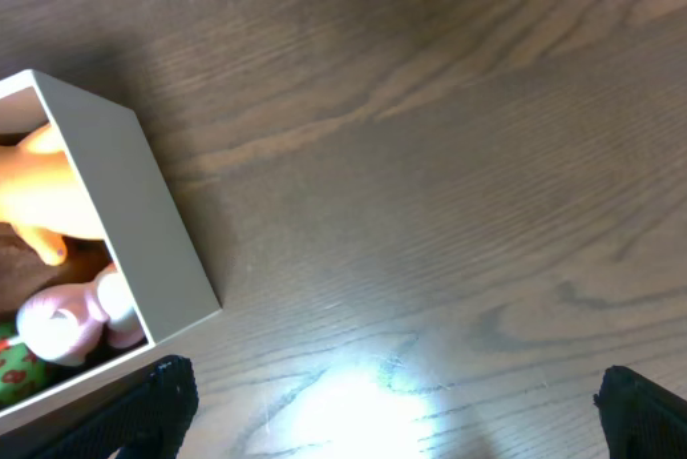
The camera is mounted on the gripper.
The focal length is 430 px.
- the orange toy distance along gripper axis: 0.205 meters
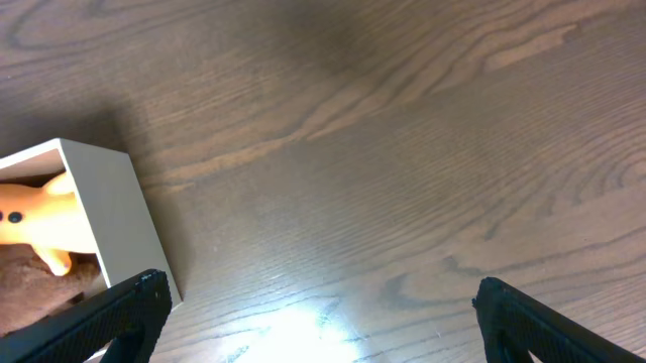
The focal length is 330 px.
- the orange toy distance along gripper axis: 0.189 meters
